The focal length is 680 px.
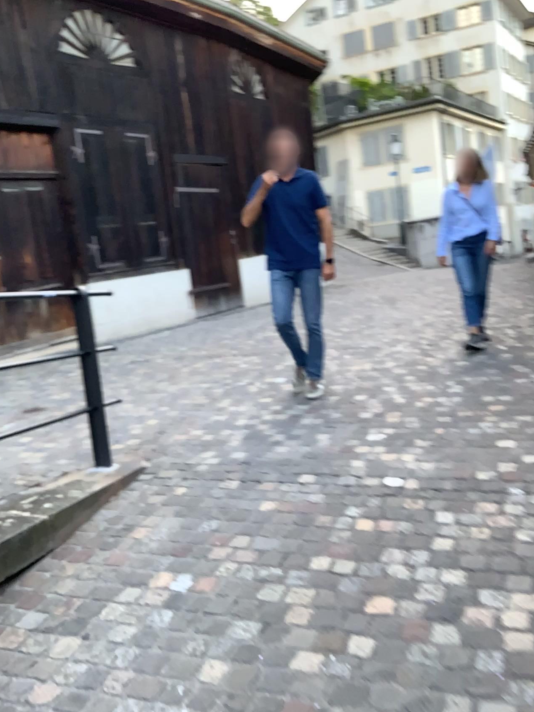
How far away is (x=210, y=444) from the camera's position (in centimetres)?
401

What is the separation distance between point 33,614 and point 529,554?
1805 mm

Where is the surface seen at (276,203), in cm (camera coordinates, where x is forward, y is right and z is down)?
(463, 6, -104)

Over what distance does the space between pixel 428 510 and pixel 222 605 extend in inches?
38.4

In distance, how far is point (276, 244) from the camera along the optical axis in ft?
15.4

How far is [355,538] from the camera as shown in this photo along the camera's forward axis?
273 centimetres

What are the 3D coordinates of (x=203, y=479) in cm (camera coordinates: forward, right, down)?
(351, -32, 63)

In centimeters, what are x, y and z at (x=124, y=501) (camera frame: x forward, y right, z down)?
(337, -70, 71)

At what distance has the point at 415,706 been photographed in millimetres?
1808

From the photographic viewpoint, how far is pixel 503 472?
3.12m

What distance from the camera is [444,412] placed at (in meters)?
4.13

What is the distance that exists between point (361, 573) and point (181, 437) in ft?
6.30

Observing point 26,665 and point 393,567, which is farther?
point 393,567

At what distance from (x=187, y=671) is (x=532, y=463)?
191 centimetres

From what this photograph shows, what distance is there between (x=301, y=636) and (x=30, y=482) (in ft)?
6.52

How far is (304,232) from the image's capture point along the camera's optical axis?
460cm

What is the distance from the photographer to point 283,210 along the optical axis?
4.63 metres

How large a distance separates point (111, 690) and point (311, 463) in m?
1.73

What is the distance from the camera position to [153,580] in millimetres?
2633
